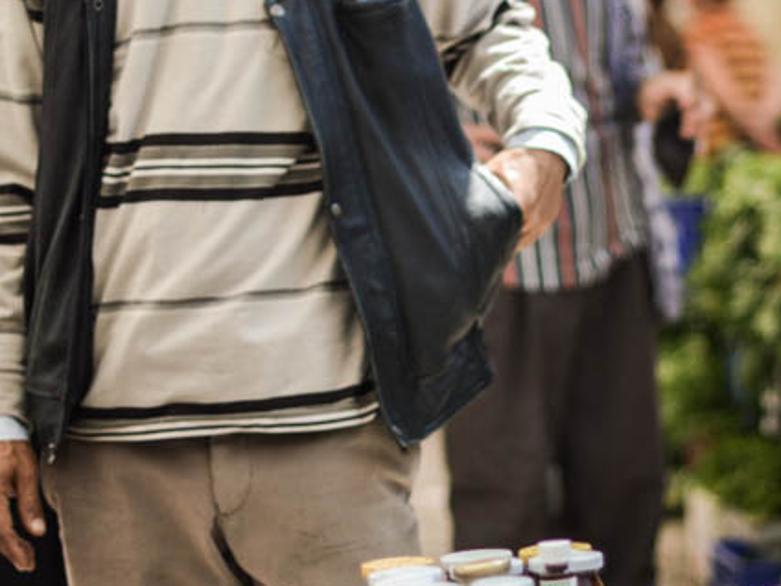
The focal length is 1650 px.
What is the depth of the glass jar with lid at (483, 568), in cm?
166.3
